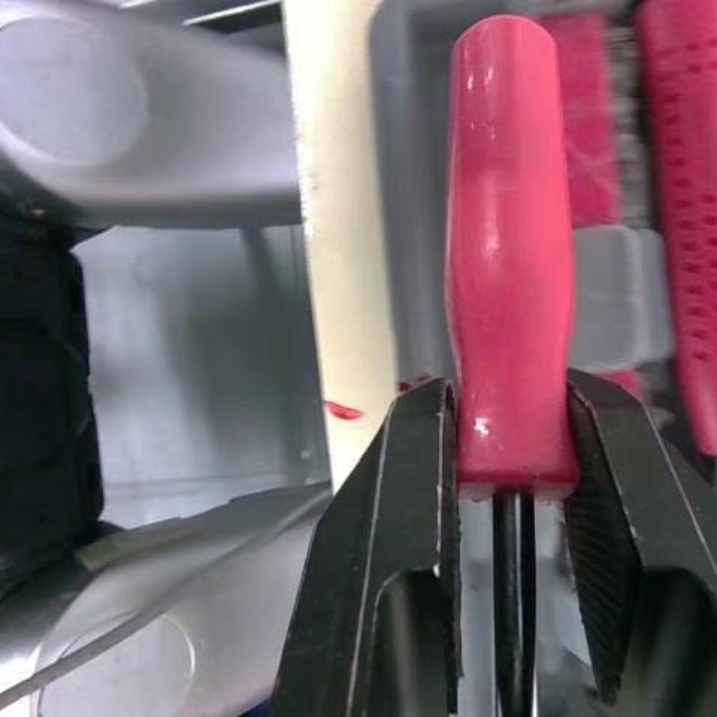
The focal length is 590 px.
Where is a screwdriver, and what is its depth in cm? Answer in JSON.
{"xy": [511, 298], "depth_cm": 8.4}
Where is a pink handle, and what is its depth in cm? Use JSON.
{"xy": [698, 41], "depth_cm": 11.5}
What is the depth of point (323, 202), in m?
0.142
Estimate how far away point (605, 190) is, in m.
0.120
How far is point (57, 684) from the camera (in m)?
0.216
